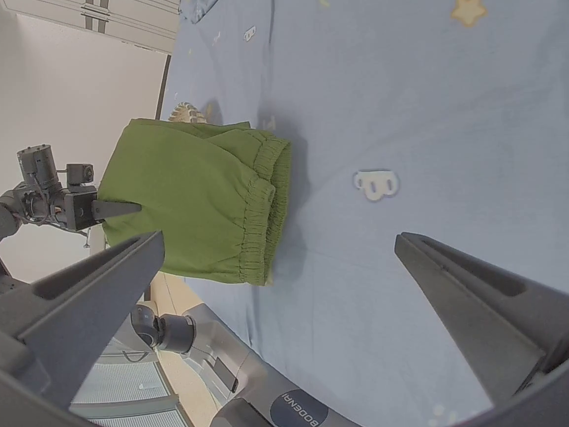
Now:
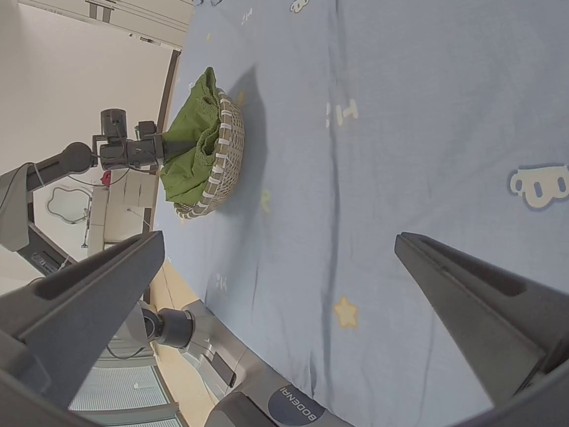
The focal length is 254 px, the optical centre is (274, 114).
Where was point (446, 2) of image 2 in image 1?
[332, 43]
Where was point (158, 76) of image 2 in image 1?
[153, 81]
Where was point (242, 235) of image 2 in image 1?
hidden
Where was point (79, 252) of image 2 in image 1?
[80, 252]
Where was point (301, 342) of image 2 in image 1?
[241, 300]
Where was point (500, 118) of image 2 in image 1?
[352, 134]
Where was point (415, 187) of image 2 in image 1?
[301, 181]
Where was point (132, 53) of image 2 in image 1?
[128, 60]
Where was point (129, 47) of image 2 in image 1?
[124, 54]
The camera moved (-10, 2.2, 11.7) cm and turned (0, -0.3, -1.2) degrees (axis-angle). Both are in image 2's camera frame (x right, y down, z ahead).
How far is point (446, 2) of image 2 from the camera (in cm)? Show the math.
Same point in image 1: (332, 43)
Lens distortion: too large to triangulate
Depth by eye ~ 22.9 cm
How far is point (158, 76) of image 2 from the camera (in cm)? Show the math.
Same point in image 1: (153, 81)
Lens distortion: too large to triangulate
Depth by eye ~ 336.8 cm
